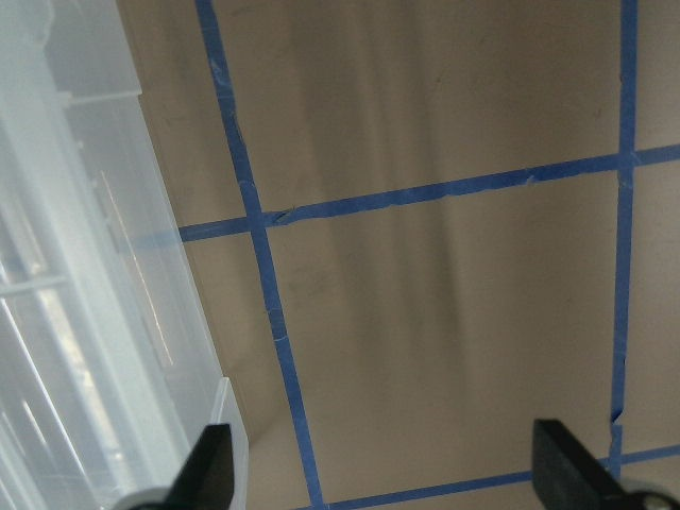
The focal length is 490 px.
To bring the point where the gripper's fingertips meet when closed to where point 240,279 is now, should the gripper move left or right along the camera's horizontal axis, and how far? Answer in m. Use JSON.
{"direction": "left", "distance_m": 0.079}

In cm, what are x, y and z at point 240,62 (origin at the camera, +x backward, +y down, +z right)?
(-28.1, -11.0, -5.8)

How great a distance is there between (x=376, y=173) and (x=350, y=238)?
0.045 metres

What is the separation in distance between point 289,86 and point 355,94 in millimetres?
39

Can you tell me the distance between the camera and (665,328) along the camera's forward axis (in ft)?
1.163

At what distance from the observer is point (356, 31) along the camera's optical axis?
0.279m

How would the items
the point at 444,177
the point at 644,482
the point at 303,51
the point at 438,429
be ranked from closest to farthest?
the point at 303,51, the point at 444,177, the point at 438,429, the point at 644,482

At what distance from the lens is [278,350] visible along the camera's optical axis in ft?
1.130

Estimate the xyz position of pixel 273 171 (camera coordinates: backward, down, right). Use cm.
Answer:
(-30.3, -5.1, -4.2)

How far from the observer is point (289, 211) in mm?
312

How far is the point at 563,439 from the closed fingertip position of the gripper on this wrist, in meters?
0.056

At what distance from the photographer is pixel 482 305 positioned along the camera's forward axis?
0.341m

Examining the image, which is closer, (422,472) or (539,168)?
(539,168)

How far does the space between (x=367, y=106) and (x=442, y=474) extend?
28.6 centimetres

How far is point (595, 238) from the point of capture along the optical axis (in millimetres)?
328

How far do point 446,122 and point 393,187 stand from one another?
0.050 meters

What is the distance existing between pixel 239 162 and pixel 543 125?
187 millimetres

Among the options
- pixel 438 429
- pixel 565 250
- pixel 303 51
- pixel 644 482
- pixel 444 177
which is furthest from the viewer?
pixel 644 482

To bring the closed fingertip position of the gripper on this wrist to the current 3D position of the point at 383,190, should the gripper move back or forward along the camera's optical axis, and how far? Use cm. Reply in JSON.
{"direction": "forward", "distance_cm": 15.0}

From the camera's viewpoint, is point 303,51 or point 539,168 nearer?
point 303,51

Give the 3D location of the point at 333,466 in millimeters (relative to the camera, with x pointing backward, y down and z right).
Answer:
(-381, 163, -7)

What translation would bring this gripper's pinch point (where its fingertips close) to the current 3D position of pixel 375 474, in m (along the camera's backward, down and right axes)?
(-0.226, 0.114, 0.014)

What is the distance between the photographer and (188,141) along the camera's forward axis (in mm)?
294

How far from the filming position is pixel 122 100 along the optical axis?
283 millimetres

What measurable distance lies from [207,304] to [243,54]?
158 millimetres

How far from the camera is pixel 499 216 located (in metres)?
0.320

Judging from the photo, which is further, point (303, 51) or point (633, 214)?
point (633, 214)
